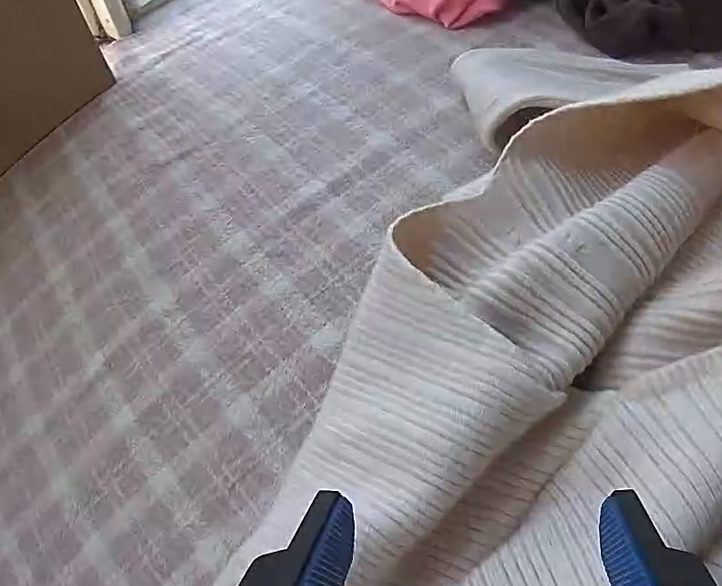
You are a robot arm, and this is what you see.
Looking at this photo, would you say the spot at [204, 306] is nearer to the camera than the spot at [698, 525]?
no

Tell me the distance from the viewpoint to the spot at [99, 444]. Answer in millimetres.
240

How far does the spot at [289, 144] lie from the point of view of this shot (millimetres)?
321

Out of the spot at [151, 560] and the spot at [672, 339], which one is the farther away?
spot at [151, 560]

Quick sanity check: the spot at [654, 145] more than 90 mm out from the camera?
yes

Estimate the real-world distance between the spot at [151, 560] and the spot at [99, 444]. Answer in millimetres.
64

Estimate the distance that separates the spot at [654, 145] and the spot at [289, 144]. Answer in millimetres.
202

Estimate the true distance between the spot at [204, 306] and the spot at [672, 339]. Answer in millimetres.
210

